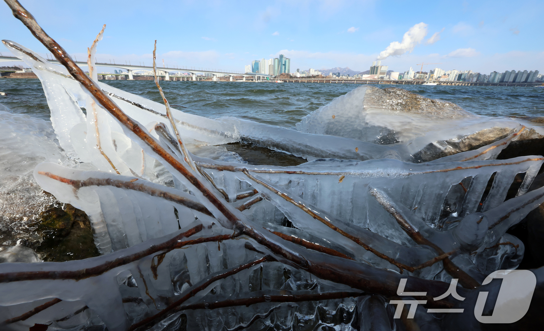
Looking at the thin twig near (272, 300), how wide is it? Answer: 0.010 m
